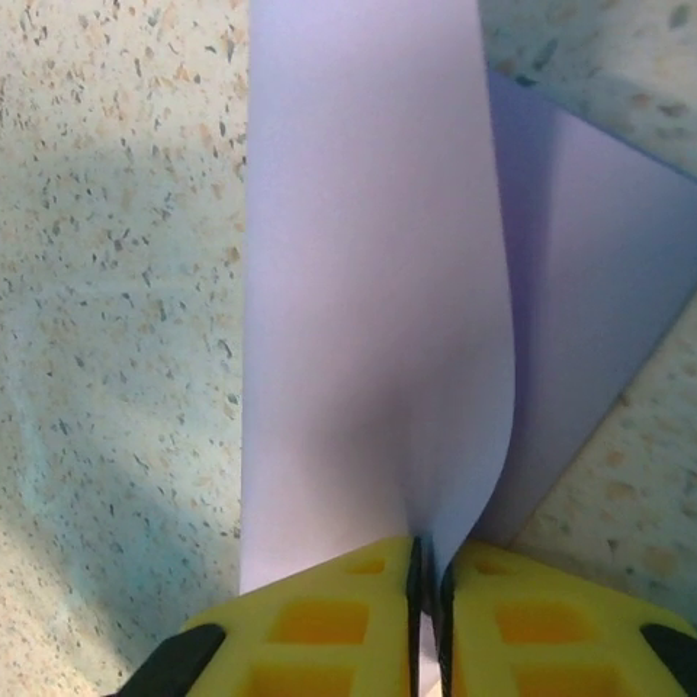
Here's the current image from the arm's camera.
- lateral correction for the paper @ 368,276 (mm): 9 left
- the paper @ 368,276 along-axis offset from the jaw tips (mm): 13
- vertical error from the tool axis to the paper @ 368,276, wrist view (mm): 45 up
